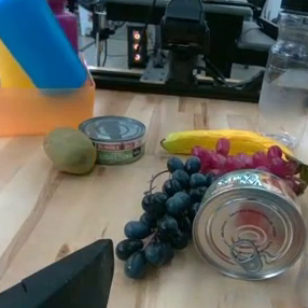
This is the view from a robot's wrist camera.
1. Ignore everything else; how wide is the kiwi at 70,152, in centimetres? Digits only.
5.7
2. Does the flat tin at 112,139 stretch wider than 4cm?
yep
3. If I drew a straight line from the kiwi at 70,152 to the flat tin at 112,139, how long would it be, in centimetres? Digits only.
5.5
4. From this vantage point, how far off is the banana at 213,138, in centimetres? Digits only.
46.0
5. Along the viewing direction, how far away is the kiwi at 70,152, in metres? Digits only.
0.382
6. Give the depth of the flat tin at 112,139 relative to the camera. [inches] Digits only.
16.3
